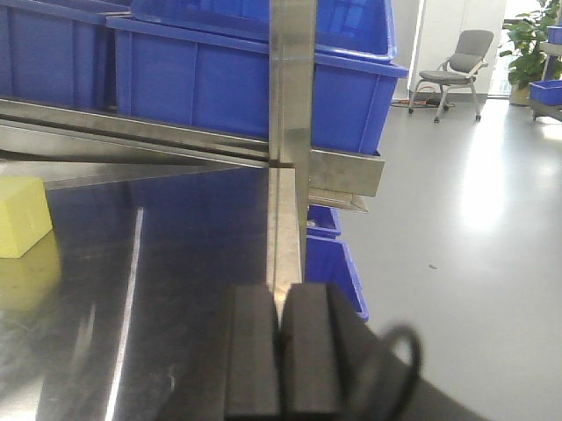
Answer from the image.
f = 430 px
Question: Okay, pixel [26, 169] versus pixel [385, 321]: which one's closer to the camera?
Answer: Pixel [26, 169]

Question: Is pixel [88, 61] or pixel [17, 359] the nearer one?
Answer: Pixel [17, 359]

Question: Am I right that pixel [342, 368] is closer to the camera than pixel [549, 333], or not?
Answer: Yes

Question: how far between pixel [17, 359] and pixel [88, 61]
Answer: About 0.547 m

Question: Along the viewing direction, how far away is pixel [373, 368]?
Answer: About 0.082 m

